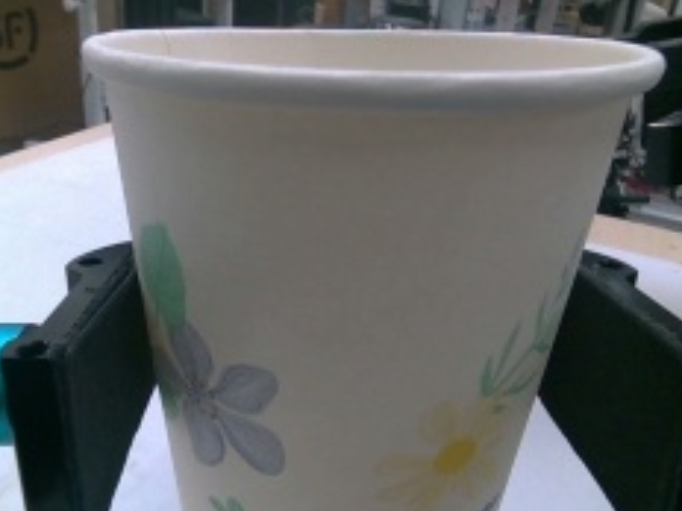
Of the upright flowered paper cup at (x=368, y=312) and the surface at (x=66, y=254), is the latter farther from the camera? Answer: yep
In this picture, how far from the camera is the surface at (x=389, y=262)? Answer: 64mm
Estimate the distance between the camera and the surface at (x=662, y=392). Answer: 77mm
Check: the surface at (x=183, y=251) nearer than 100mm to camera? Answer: yep
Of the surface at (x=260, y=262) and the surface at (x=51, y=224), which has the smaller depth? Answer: the surface at (x=260, y=262)
